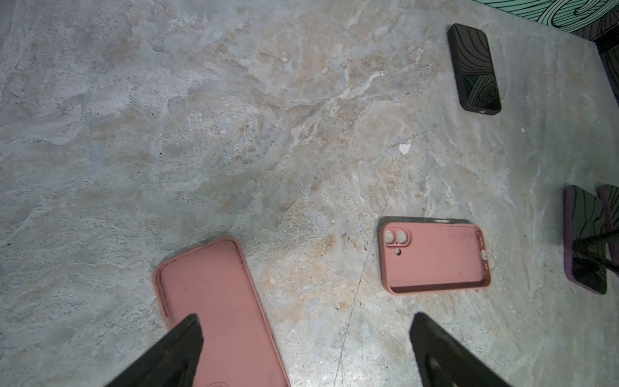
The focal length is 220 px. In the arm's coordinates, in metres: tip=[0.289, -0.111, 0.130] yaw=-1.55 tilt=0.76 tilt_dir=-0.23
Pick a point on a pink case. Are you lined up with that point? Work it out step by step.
Pink case: pixel (218, 302)
Where the gripper would land if lowered straight down: (272, 290)
Gap right in the picture ≈ -0.048 m
Gap up in the picture ≈ -0.007 m
Picture right, in the arm's axes = (cos(yaw), sin(yaw)) = (cos(-1.55), sin(-1.55)) = (0.021, -1.000)
Picture up, in the arm's axes = (-sin(yaw), cos(yaw)) = (1.000, 0.021)
Move = gap right * picture right + gap up * picture up = -0.048 * (0.021, -1.000) + (-0.007) * (1.000, 0.021) = (-0.008, 0.048) m
Target = tip + move = (0.289, -0.111) + (-0.008, 0.048) = (0.281, -0.063) m
Length of the move = sqrt((-0.008)^2 + 0.048^2) = 0.049 m
Lined up (within 0.02 m)? 0.049 >= 0.02, so no
